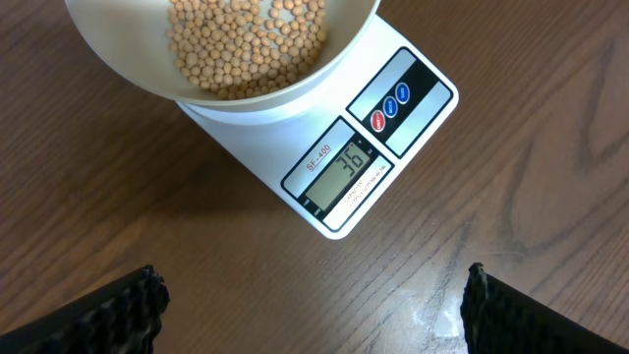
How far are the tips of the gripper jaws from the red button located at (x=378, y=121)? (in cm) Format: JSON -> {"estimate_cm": 17.2}
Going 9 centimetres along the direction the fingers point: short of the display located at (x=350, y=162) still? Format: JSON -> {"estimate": true}
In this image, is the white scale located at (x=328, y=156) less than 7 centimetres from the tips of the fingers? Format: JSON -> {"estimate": false}
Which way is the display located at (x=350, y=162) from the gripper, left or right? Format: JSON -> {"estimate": "right"}
